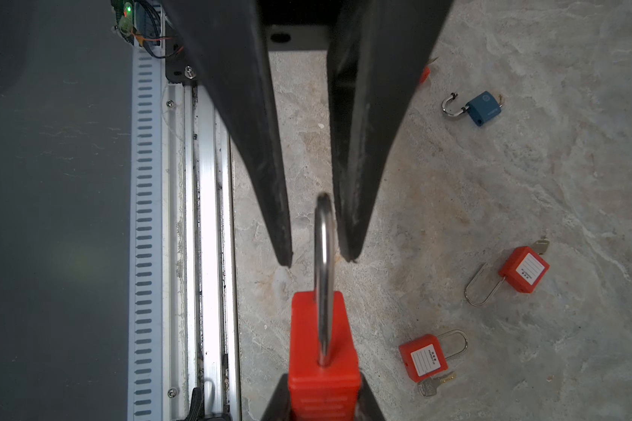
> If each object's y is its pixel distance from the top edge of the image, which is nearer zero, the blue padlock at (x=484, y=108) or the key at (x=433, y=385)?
the blue padlock
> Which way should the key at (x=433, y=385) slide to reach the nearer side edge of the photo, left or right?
right
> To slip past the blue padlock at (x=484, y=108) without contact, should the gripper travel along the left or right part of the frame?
left
